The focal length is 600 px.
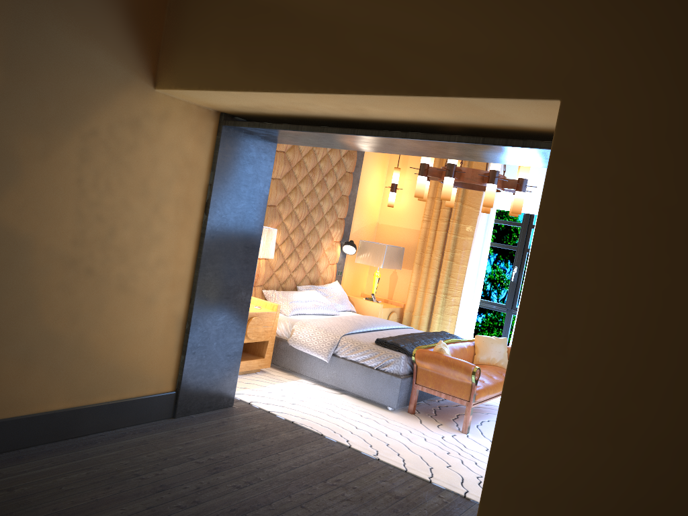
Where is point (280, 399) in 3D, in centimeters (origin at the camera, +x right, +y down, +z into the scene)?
(-55, 111, 513)

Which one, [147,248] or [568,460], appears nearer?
[568,460]

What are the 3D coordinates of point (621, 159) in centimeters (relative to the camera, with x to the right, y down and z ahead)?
(101, -40, 217)

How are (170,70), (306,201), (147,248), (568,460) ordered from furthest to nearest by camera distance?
(306,201), (147,248), (170,70), (568,460)

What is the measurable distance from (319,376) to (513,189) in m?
2.52

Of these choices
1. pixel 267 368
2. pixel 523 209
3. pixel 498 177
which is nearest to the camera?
pixel 498 177

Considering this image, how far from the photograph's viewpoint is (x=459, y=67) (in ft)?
8.33

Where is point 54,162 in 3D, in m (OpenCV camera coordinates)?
(-1.59, -0.59, 3.26)

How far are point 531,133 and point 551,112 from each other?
497 millimetres

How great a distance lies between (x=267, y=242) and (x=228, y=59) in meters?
2.55

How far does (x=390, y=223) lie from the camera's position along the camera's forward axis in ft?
27.1

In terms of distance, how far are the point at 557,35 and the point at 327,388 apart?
410 cm

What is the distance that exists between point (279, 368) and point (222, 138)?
2791mm

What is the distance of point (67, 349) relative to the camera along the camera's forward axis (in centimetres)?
354

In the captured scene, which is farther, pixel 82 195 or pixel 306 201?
pixel 306 201

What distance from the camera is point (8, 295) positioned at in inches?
126

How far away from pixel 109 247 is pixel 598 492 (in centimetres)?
293

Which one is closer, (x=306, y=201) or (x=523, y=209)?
(x=306, y=201)

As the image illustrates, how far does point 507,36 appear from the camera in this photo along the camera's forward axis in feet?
7.96

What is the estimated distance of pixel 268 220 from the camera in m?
6.39

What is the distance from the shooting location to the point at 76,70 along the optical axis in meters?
3.27

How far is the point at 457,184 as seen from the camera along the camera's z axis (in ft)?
19.2

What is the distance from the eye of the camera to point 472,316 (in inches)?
292
